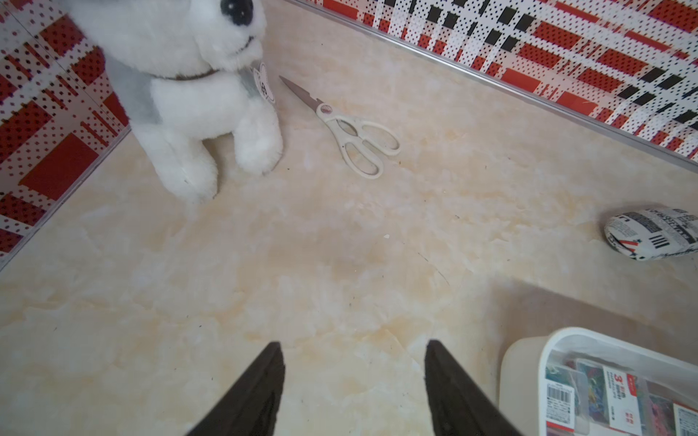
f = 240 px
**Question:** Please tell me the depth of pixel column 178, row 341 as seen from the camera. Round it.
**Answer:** 22 cm

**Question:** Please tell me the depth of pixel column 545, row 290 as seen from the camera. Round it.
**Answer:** 30 cm

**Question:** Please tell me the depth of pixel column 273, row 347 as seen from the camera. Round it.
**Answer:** 9 cm

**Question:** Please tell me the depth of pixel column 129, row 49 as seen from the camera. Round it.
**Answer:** 14 cm

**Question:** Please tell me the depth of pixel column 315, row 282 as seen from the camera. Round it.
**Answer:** 26 cm

